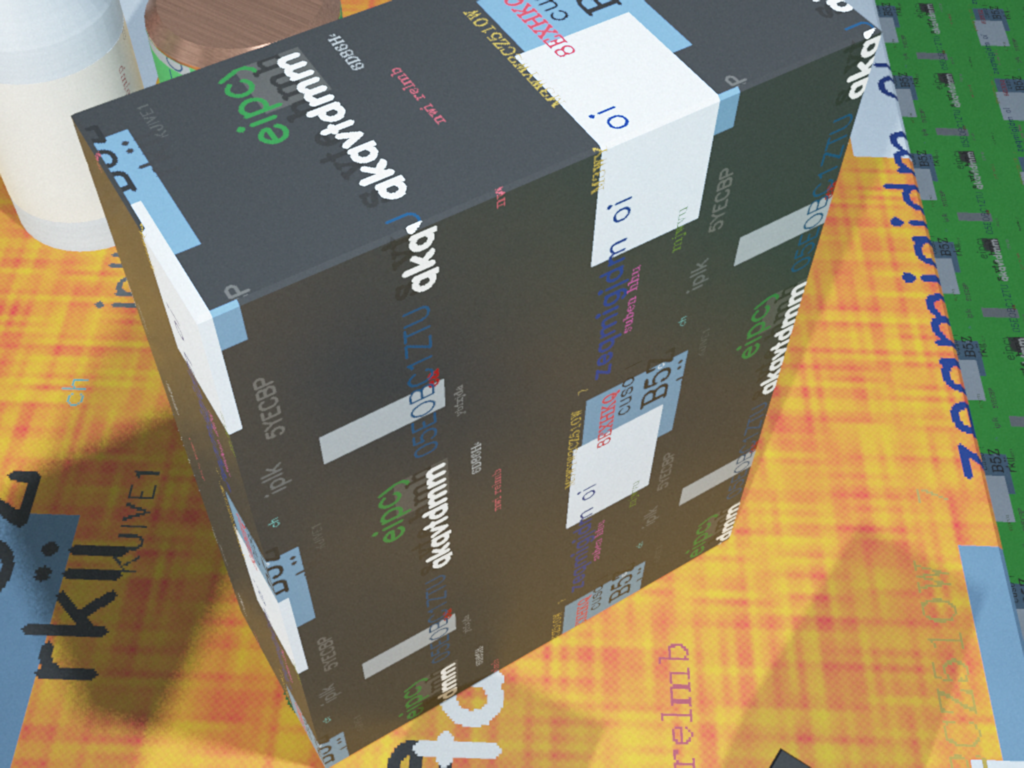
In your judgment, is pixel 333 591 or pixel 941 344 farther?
pixel 941 344

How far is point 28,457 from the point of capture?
0.409 m

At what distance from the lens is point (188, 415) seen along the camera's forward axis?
0.265 meters

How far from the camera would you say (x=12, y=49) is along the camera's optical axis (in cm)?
39.1

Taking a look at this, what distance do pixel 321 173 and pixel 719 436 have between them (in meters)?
0.156

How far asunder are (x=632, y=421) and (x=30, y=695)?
0.194 meters

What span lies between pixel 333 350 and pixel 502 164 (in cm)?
4.3

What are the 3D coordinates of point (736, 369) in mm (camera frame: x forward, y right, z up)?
(310, 55, 4)

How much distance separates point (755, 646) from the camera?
1.221 ft

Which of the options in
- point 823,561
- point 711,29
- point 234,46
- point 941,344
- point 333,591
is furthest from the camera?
point 941,344

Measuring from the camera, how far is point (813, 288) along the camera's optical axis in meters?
0.458

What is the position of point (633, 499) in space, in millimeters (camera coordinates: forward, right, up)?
(332, 32, -30)

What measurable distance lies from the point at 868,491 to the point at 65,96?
0.290m

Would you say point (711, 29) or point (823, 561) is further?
point (823, 561)

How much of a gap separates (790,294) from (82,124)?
16.3cm

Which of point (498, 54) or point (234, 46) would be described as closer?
point (498, 54)

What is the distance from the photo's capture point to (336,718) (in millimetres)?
327

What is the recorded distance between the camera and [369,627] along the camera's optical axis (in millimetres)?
300

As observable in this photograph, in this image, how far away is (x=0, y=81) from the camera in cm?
40.1

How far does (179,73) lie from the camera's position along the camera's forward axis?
0.333 m

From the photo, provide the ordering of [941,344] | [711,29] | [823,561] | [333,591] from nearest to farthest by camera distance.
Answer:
[711,29], [333,591], [823,561], [941,344]

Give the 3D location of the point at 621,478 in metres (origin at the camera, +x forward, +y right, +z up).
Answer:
(0.318, 0.028, -0.024)

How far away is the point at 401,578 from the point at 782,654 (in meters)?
0.136
